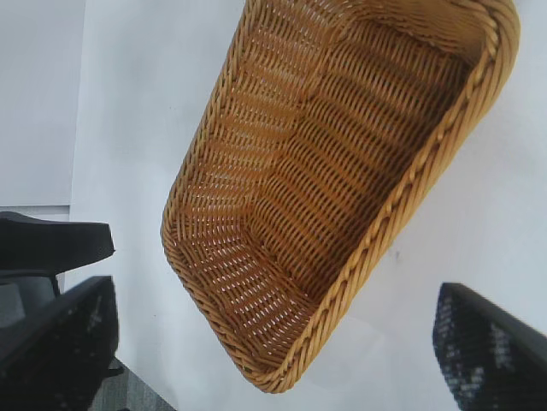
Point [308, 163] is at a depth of 368 mm.
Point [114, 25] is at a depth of 594 mm.
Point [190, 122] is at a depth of 483 mm.
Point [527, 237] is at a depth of 261 mm.
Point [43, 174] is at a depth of 673 mm.
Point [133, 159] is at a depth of 570 mm.
